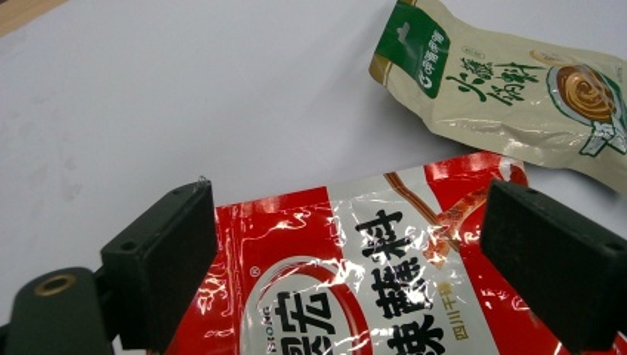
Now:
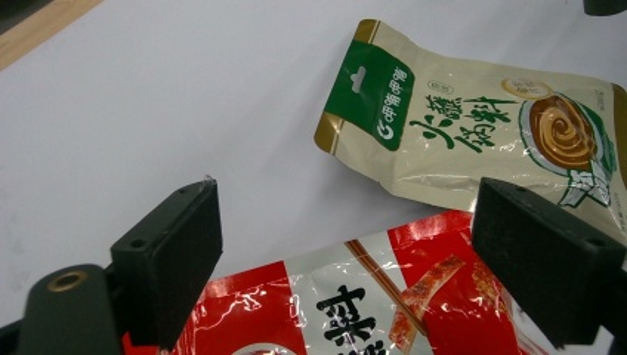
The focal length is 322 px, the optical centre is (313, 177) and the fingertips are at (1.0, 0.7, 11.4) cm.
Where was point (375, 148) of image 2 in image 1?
[417, 92]
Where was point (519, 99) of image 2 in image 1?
[547, 66]
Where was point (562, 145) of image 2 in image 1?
[586, 102]
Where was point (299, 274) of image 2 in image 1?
[340, 200]
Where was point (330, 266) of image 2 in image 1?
[369, 195]
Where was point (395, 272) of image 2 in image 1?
[431, 200]
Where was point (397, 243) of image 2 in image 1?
[431, 177]
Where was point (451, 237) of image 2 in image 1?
[483, 173]
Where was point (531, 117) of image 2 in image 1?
[558, 79]
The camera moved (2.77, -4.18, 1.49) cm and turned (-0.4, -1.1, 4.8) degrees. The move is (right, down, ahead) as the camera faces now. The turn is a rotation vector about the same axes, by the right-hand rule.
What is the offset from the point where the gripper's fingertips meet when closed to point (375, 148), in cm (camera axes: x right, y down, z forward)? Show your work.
In image 1: (417, 92)
Lens distortion: small
With the camera's turn undone = (417, 92) rotated by (0.4, 1.1, -4.8) degrees = (416, 80)
Disparity in y = 80 − 148 = -68 px
Pixels from centre = 80 − 177 = -97 px
Depth = (focal length × move down − pixels from centre × move ahead) ÷ disparity = (322 × (-4.18) − (-97) × 1.49) ÷ (-68) = (-1345.96 − (-144.53)) ÷ (-68) = -1201.43 ÷ (-68) = 17.7 cm
Right of the camera = (x − centre x) × depth ÷ focal length = (375 − 313) × 17.7 ÷ 322 = 3.4 cm
Down from the camera = (y − centre y) × depth ÷ focal length = (148 − 177) × 17.7 ÷ 322 = -1.6 cm
Offset = (right, down, depth) − fingertips = (3.4, -1.6, 17.7) − (1.0, 0.7, 11.4) = (2.4, -2.3, 6.3) cm
If I closed now, would that point be between the fingertips? no
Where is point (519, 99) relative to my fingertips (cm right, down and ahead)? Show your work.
In image 1: (547, 66)
Lens distortion: small
With the camera's turn undone = (547, 66) rotated by (0.4, 1.1, -4.8) degrees = (547, 42)
Disparity in y = 42 − 99 = -57 px
Pixels from centre = 42 − 177 = -135 px
Depth = (focal length × move down − pixels from centre × move ahead) ÷ disparity = (322 × (-4.18) − (-135) × 1.49) ÷ (-57) = (-1345.96 − (-201.15)) ÷ (-57) = -1144.81 ÷ (-57) = 20.1 cm
Right of the camera = (x − centre x) × depth ÷ focal length = (519 − 313) × 20.1 ÷ 322 = 12.9 cm
Down from the camera = (y − centre y) × depth ÷ focal length = (99 − 177) × 20.1 ÷ 322 = -4.9 cm
Offset = (right, down, depth) − fingertips = (12.9, -4.9, 20.1) − (1.0, 0.7, 11.4) = (11.9, -5.6, 8.7) cm
If I closed now, would that point be between the fingertips? no
